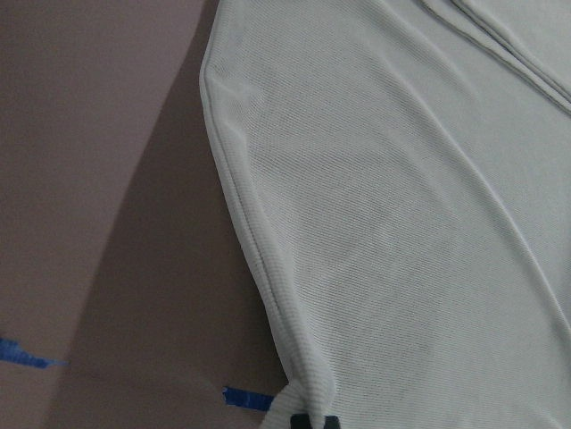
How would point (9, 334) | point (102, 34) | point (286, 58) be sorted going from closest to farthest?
point (9, 334), point (102, 34), point (286, 58)

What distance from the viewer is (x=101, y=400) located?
8.81 inches

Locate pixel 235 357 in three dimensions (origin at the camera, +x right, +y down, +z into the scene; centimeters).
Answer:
(-3.1, 8.8, 26.2)

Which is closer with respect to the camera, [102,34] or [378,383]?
[102,34]

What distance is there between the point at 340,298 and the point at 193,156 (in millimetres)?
144

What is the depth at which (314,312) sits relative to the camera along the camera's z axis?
294 mm

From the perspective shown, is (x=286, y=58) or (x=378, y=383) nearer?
(x=286, y=58)

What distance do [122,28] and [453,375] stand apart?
360 millimetres

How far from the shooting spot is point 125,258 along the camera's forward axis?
0.234 m

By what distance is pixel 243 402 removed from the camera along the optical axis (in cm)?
26.1

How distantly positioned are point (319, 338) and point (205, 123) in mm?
165

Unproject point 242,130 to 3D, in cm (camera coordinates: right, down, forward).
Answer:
(-2.9, -5.7, 27.3)

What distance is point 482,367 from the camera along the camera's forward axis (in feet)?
1.221

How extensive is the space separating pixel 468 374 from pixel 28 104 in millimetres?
383

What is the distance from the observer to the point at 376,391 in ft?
1.027

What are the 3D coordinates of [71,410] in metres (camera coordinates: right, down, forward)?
(-0.112, 0.102, 0.217)

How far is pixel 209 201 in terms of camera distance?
260 millimetres

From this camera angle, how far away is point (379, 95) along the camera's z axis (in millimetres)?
328

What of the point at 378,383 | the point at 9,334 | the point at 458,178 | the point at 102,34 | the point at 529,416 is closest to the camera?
the point at 9,334

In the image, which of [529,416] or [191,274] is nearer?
[191,274]

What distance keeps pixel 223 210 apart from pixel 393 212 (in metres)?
0.142

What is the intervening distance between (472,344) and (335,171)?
0.205 m

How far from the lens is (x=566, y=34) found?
1.543ft
